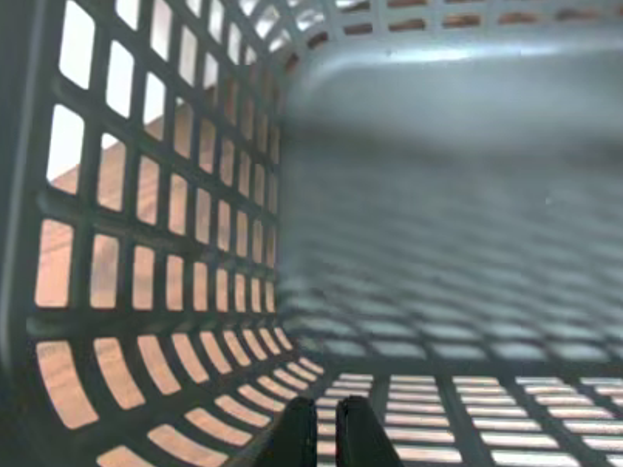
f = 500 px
The additional distance from the camera to pixel (568, 342), beyond pixel (201, 198), is 0.059 metres.
A straight line from pixel (326, 62) to pixel (201, 198) would be 0.162 metres long.
The range from the camera to pixel (271, 173) is 0.333 metres.
Relative to the camera, pixel (326, 62) sits at a depth of 0.350 metres.
The depth of pixel (132, 107) is 0.187 metres.
From the viewpoint, pixel (408, 54) is farther than pixel (40, 160) by approximately 0.201 metres.
Pixel (568, 342) and pixel (271, 173) sit about 0.214 metres from each other.
distance from pixel (40, 160) to pixel (408, 54) is roughly 0.268 metres
